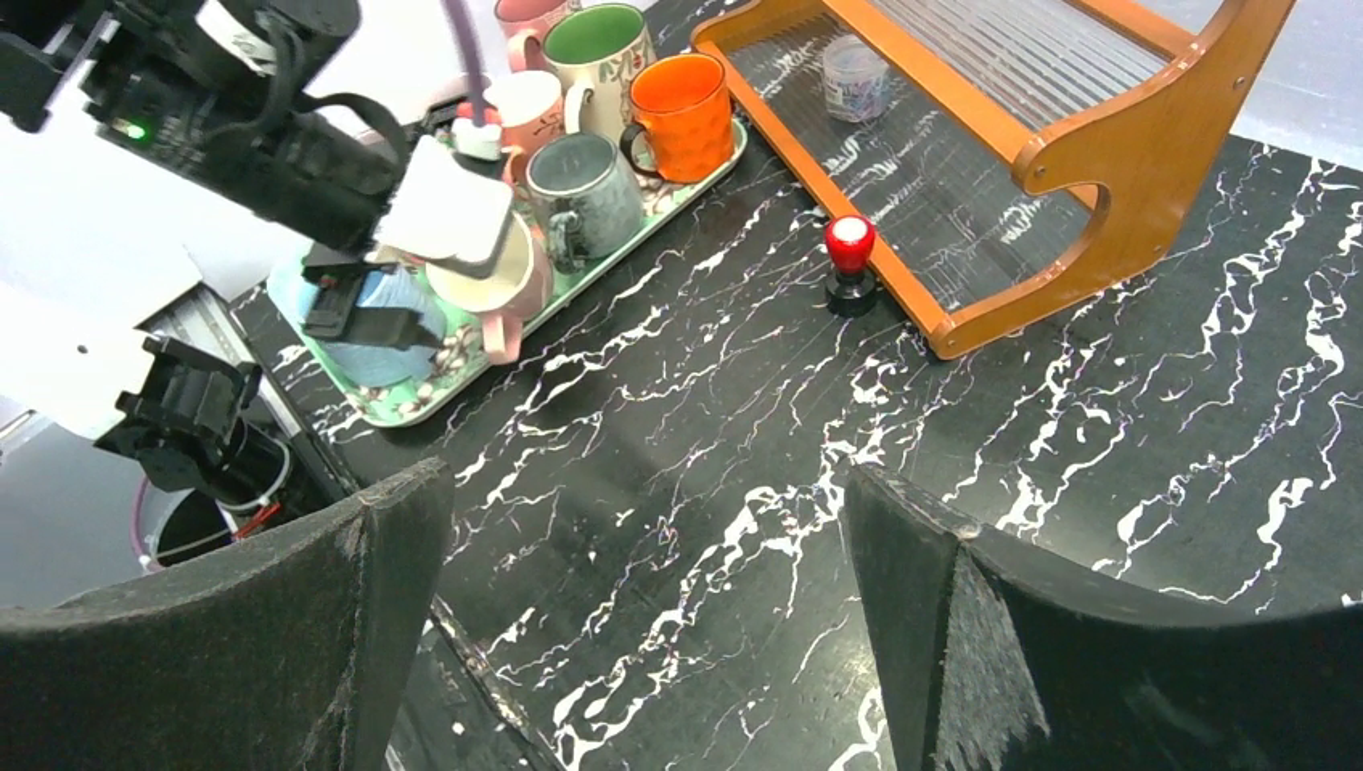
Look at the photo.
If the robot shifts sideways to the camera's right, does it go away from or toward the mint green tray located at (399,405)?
Away from.

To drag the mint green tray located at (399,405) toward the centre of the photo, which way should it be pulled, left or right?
Right.

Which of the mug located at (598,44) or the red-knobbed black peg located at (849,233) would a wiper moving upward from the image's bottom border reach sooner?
The red-knobbed black peg.

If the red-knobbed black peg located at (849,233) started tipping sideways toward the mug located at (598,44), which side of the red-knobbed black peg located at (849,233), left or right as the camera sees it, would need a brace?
Left.

